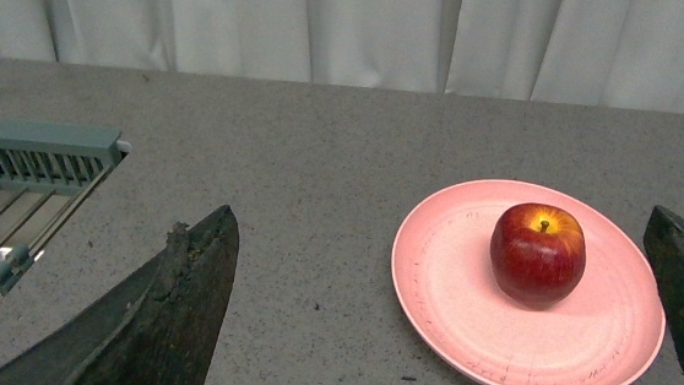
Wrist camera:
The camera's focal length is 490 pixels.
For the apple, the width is 0.07 m.
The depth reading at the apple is 0.38 m.
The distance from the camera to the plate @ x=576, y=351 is 0.38 m.
